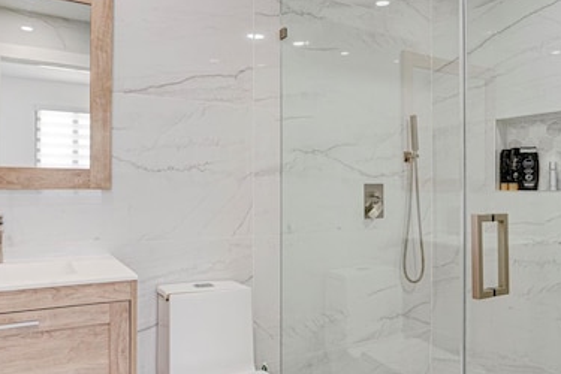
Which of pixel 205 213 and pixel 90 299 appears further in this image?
pixel 205 213

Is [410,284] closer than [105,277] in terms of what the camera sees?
No

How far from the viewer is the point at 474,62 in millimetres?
1535

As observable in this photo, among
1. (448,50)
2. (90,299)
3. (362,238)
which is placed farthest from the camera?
(362,238)

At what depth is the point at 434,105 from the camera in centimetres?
165

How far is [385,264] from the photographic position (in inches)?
73.8

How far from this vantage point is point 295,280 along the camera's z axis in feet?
7.13

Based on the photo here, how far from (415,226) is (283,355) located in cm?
94

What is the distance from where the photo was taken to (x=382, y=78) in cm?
185

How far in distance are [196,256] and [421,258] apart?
3.01 feet

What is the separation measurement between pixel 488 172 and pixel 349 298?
0.79 m

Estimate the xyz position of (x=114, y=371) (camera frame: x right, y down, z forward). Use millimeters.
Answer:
(-518, 575, 1387)

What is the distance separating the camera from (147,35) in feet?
6.12

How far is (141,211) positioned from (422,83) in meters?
1.19

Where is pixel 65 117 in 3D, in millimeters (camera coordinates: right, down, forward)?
(-818, -263, 1685)

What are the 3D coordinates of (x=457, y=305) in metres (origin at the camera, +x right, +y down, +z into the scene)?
(0.58, 0.39, 1.57)

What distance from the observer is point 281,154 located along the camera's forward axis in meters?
2.23

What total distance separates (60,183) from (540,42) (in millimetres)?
1694

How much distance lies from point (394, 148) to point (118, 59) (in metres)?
1.14

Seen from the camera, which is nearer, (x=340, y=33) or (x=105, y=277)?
(x=105, y=277)

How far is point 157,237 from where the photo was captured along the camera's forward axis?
74.3 inches

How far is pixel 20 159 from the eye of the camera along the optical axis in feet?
5.28

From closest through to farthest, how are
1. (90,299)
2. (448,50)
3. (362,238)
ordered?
(90,299), (448,50), (362,238)
